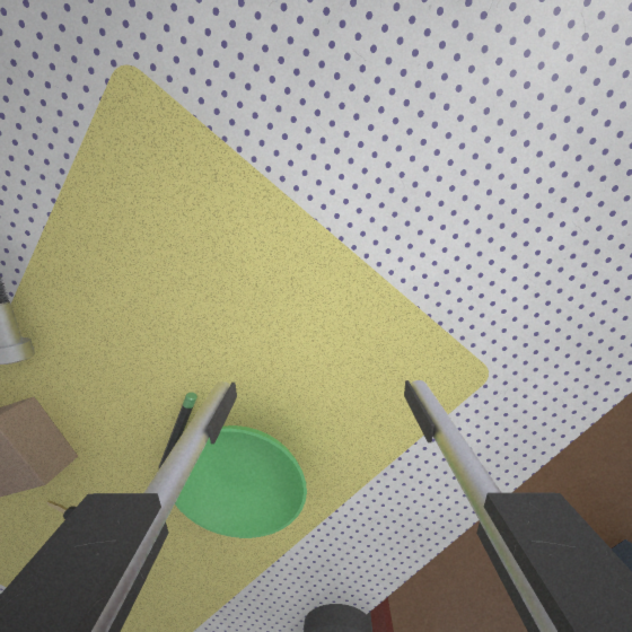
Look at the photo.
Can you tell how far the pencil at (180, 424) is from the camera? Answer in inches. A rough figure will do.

10 inches

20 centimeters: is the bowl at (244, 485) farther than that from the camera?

Yes

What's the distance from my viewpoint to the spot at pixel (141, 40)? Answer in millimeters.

171 millimeters

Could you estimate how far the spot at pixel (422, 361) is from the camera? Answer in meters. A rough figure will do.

0.23 meters

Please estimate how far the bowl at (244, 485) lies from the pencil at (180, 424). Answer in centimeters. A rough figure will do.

10 centimeters

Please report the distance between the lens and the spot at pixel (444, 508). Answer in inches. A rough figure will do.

11 inches

